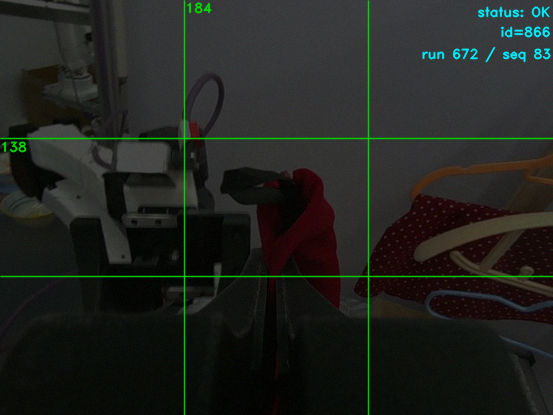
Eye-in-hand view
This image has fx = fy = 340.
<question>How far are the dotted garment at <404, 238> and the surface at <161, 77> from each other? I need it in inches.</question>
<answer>22.5 inches</answer>
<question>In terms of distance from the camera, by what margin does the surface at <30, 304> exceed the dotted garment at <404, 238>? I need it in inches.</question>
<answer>5.4 inches</answer>
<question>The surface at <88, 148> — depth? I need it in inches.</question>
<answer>17.9 inches</answer>
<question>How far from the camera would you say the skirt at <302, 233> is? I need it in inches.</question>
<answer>4.5 inches</answer>
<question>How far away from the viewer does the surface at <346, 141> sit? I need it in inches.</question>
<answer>25.7 inches</answer>
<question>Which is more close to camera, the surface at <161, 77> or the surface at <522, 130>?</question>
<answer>the surface at <522, 130></answer>
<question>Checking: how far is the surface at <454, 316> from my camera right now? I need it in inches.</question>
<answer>20.4 inches</answer>
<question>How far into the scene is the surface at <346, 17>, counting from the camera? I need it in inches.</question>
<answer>21.9 inches</answer>
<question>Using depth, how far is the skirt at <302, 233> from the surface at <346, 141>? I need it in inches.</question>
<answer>22.4 inches</answer>
